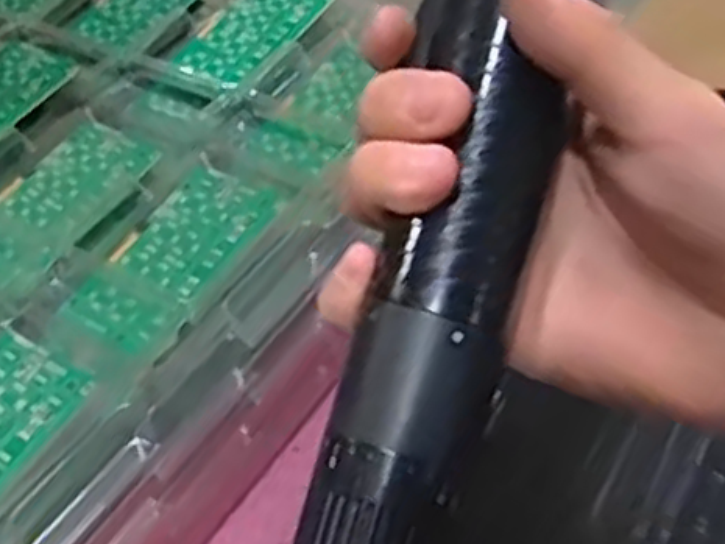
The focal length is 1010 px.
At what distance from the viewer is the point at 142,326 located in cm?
37.5

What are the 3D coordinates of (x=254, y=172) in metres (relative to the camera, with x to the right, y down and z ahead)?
(-0.048, -0.045, 0.445)

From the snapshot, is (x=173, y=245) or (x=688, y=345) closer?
(x=688, y=345)

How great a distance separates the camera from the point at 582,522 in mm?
365

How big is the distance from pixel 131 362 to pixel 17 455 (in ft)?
0.17

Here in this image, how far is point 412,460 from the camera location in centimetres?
22.1

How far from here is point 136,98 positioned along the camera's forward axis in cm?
47.9

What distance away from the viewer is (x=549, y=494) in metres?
0.37

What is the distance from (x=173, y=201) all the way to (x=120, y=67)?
9.5cm

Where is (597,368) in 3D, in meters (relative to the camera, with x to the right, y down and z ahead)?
(0.057, 0.023, 0.252)

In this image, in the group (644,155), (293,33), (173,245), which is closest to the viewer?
(644,155)

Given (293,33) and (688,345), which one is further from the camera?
(293,33)

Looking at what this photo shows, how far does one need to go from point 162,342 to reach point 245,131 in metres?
0.13

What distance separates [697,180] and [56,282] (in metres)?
0.25

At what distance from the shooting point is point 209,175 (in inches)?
16.89

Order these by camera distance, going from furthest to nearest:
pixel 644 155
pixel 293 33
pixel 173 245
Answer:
pixel 293 33, pixel 173 245, pixel 644 155

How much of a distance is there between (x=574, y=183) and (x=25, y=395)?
0.20 metres

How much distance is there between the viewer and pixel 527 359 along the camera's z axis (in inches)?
10.11

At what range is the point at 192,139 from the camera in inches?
17.78

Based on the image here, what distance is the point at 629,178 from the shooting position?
238 millimetres

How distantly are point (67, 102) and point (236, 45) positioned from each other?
87 millimetres

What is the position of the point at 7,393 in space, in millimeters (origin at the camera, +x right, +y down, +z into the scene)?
(-124, 42, 348)
